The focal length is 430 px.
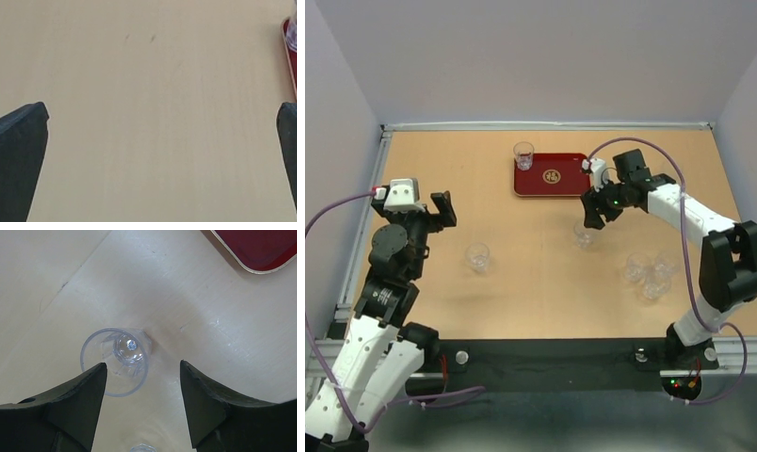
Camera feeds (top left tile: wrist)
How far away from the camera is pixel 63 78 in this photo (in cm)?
51.3

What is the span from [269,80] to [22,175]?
433mm

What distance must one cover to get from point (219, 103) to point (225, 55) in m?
0.075

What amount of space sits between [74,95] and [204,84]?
0.499ft

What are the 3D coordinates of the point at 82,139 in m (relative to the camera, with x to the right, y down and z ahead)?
(-0.069, 0.029, 0.470)

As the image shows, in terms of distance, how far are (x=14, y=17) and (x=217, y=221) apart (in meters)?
0.362

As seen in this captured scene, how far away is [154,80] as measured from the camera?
1.690ft

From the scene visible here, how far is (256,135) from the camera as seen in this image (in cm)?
47.7

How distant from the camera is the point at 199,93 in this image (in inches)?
19.90

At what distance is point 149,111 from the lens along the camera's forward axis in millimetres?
491

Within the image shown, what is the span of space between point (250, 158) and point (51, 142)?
213mm

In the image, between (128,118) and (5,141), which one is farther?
(128,118)

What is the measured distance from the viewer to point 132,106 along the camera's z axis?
1.620 ft

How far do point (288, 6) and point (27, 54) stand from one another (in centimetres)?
36.4

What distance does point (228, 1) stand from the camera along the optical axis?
594mm

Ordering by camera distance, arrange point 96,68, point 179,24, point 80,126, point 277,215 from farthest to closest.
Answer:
point 179,24, point 96,68, point 80,126, point 277,215

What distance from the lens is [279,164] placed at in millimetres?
458

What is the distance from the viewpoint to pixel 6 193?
12.2 centimetres

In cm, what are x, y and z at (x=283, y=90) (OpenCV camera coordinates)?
(16.4, -2.5, 51.2)

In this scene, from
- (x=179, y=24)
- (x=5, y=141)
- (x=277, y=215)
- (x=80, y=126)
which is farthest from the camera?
(x=179, y=24)

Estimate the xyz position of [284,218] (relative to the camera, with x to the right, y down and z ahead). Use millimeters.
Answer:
(135, 106, 427)

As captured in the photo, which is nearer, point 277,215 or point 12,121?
point 12,121

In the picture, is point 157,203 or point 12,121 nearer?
point 12,121
